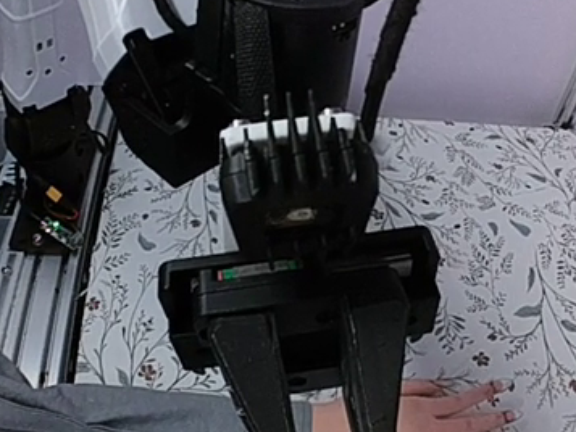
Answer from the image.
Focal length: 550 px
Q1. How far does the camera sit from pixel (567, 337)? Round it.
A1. 52 centimetres

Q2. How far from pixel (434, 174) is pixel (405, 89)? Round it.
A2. 19 centimetres

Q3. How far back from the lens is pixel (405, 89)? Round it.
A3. 81 centimetres

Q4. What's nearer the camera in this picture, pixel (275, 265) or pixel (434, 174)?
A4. pixel (275, 265)

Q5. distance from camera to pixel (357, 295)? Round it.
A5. 18 centimetres

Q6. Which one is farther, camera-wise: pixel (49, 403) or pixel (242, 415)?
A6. pixel (49, 403)

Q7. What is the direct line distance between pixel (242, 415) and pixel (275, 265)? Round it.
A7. 5 centimetres

